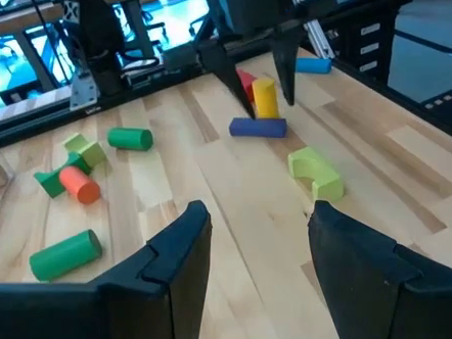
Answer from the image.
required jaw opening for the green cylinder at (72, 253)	0.03 m
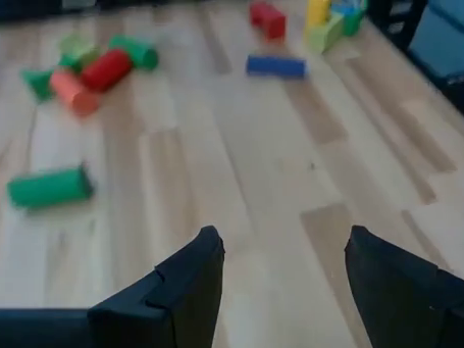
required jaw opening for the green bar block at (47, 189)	0.03 m
